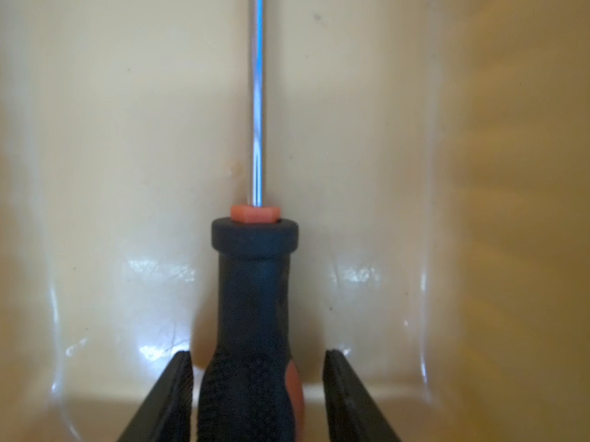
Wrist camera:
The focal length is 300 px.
Measure the sideways offset of the screwdriver seen at (253,289) from the jaws. (Unit: centimetres)
=> Left by 0.2 centimetres
quick one: wrist camera frame, up or down for the fingers to point at the screwdriver seen at (253,289)
=> Up
Say the depth of the screwdriver seen at (253,289). (Unit: centimetres)
=> 7.6 centimetres
